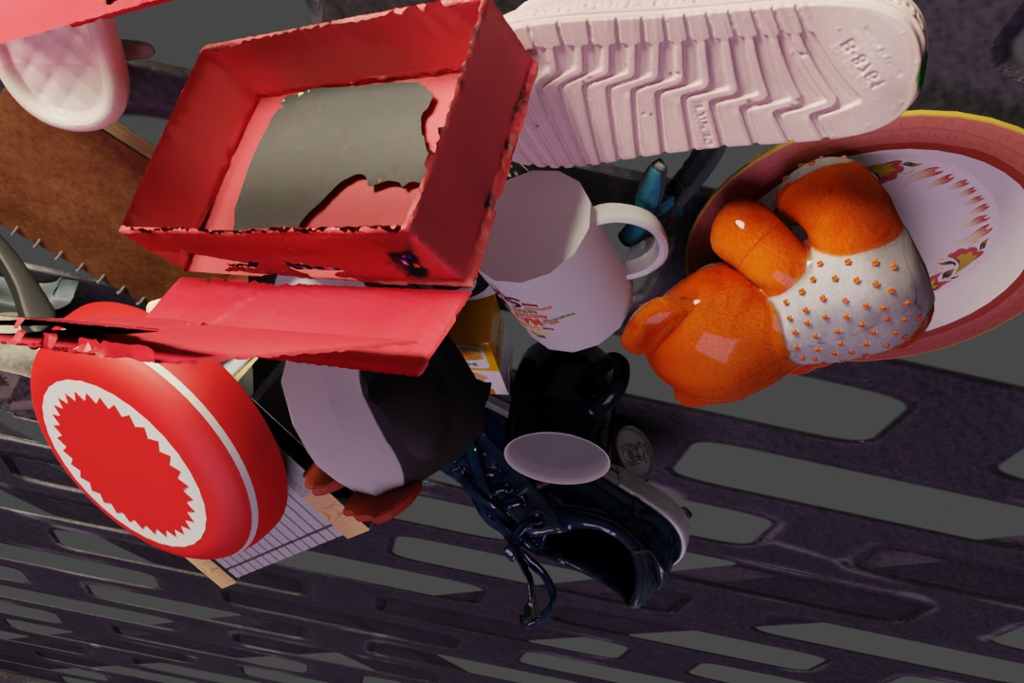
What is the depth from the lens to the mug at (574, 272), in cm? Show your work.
Edges: (504, 186), (667, 258)
Real size across the line of sight ≈ 10.6 cm
Apparent size = sqrt((667 - 504)^2 + (258 - 186)^2) = 178 px
Focal length ≈ 870 px
Depth = focal length * real size / apparent size = 870 * 10.6 / 178 = 51.8 cm
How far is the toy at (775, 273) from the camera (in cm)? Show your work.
Edges: (622, 347), (894, 208)
Real size across the line of sight ≈ 19.1 cm
Apparent size = sqrt((894 - 622)^2 + (347 - 208)^2) = 305 px
Depth = focal length * real size / apparent size = 870 * 19.1 / 305 = 54.5 cm
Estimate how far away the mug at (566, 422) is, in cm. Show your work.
Edges: (566, 352), (566, 484)
Real size across the line of sight ≈ 10.5 cm
Apparent size = 484 - 352 = 132 px
Depth = focal length * real size / apparent size = 870 * 10.5 / 132 = 69.2 cm
